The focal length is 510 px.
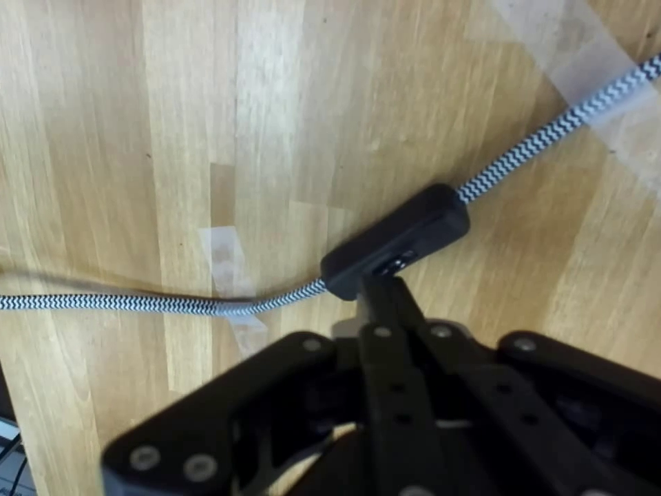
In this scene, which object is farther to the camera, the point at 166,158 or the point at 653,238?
the point at 166,158

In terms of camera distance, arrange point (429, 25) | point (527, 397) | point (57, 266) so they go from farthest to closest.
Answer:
point (57, 266)
point (429, 25)
point (527, 397)

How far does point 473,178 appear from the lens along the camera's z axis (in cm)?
17.7

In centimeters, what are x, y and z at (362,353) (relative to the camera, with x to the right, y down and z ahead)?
(0.7, 2.4, 11.8)

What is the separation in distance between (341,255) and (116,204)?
0.339 feet

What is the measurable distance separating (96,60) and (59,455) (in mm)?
260

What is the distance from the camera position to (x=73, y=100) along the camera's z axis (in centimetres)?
19.9

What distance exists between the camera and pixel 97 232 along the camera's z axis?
0.744 feet

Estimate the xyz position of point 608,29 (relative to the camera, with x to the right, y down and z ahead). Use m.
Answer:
(0.080, -0.063, 0.153)

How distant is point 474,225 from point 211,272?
4.44 inches

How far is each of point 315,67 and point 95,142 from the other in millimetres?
100

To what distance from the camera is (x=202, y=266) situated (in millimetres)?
223

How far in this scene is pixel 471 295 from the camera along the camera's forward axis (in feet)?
0.67

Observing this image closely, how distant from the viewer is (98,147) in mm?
206

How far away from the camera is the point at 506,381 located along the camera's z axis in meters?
0.10

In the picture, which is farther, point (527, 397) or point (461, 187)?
point (461, 187)

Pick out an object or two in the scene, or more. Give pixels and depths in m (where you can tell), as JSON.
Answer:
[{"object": "cord", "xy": [107, 302]}, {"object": "black switch", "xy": [404, 231], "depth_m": 0.182}]

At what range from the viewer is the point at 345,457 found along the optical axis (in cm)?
8.9
